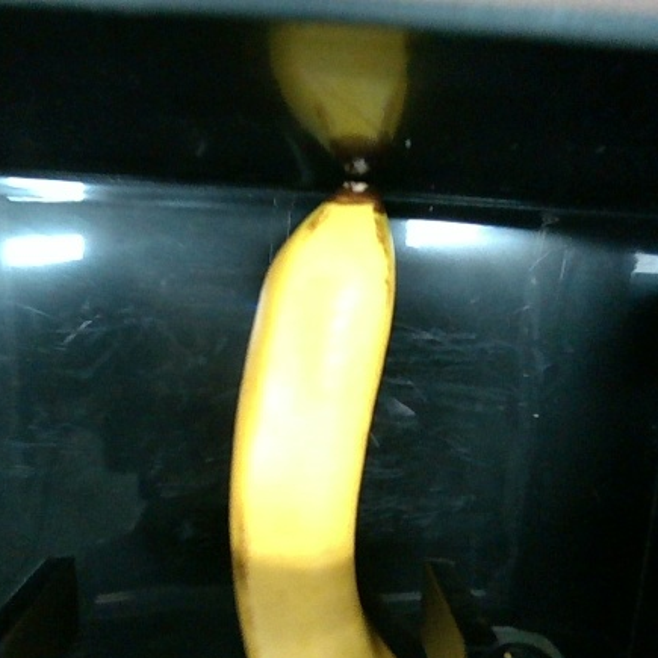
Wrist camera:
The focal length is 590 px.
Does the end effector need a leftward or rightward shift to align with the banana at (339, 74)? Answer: right
